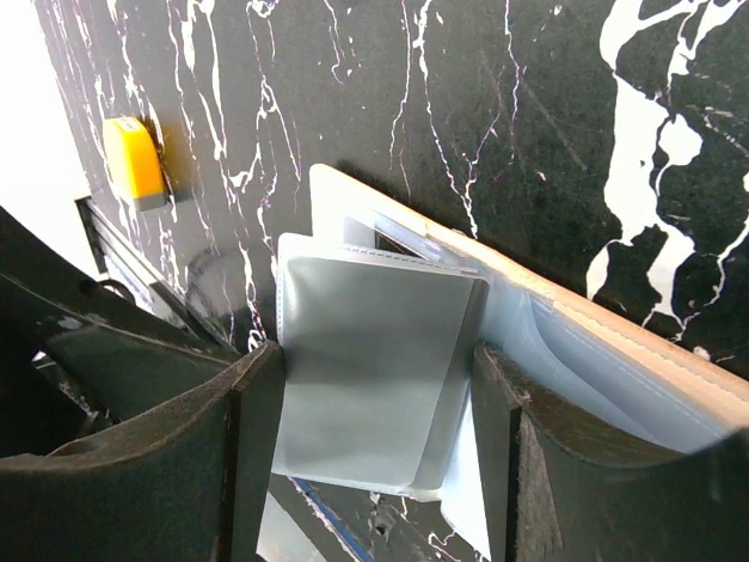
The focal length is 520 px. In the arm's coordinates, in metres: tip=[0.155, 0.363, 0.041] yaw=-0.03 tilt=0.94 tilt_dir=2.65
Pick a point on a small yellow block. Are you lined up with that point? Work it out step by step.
Small yellow block: pixel (134, 168)
Going straight down, the gripper lands at: (377, 353)
Gap right in the picture ≈ -0.254 m
Gap up in the picture ≈ -0.002 m
Picture right, in the arm's axes = (cos(yaw), sin(yaw)) = (cos(-0.03), sin(-0.03)) = (1.000, -0.030)
Picture up, in the arm's axes = (-sin(yaw), cos(yaw)) = (0.030, 1.000)
Move = gap right × picture right + gap up × picture up = -0.254 × (1.000, -0.030) + (-0.002) × (0.030, 1.000) = (-0.254, 0.006) m
New position = tip + move = (0.155, 0.363) + (-0.254, 0.006) = (-0.099, 0.369) m
Distance to move = √((-0.254)² + 0.006²) = 0.254 m
Lined up (within 0.02 m)? 0.254 ≥ 0.02, so no
